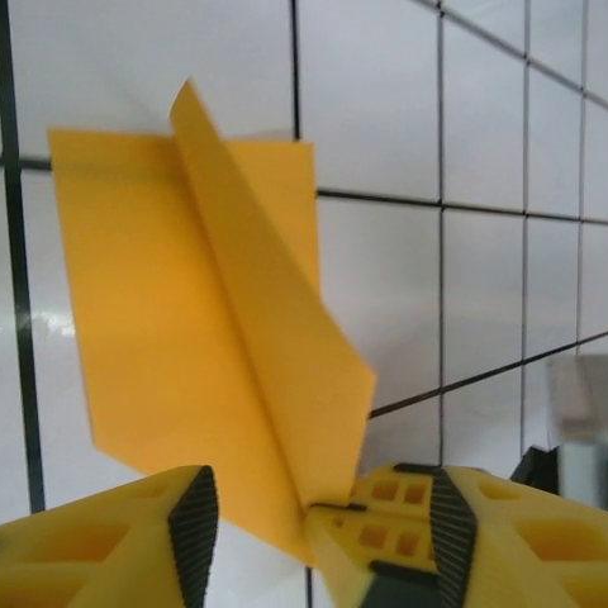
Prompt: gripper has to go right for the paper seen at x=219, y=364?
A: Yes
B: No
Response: B

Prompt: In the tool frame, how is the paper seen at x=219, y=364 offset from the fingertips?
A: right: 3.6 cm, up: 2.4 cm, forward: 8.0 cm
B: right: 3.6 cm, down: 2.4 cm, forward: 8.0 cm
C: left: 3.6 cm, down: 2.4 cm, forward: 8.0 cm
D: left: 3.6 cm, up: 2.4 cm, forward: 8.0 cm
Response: C

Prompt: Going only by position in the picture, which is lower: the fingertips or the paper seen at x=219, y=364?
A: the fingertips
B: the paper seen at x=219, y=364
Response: A

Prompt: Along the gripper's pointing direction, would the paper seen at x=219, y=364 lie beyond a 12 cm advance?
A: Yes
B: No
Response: B

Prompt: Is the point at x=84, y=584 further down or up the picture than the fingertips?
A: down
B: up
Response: A

